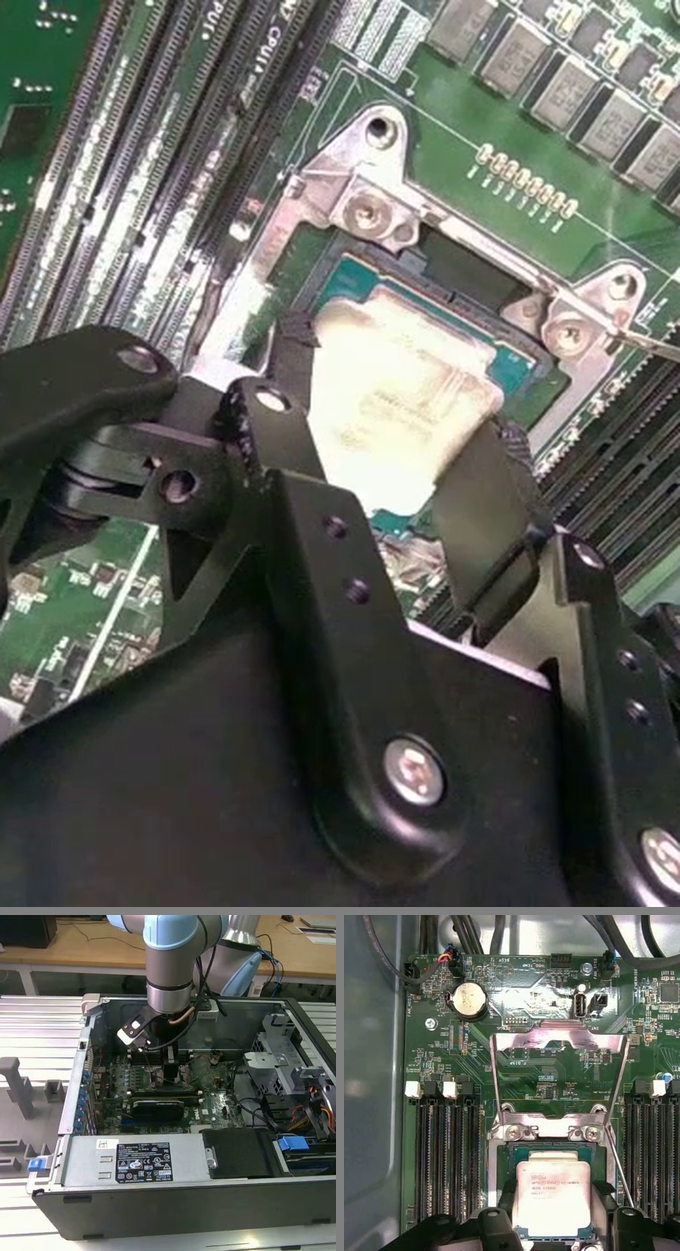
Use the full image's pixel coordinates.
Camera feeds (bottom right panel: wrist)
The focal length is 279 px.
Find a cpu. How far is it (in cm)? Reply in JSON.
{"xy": [553, 1197], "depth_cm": 15.6}
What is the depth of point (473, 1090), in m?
0.16
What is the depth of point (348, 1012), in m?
0.12
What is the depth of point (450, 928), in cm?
18.5
